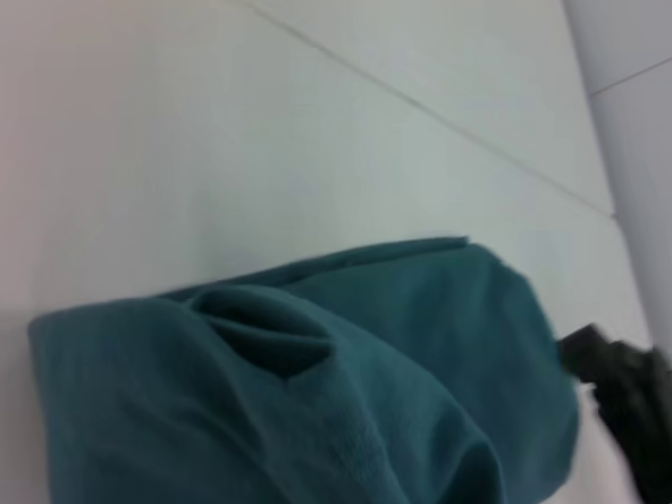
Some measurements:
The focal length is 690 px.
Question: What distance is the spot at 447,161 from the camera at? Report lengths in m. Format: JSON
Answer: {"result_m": 0.578}

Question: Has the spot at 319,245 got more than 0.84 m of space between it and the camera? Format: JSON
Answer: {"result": false}

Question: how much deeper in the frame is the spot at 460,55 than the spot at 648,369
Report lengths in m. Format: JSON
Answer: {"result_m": 0.161}

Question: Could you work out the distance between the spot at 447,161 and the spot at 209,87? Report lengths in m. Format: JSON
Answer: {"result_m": 0.263}

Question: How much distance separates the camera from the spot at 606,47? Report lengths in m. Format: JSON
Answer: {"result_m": 0.980}

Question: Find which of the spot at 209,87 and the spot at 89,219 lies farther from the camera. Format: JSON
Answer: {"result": "spot at 209,87"}

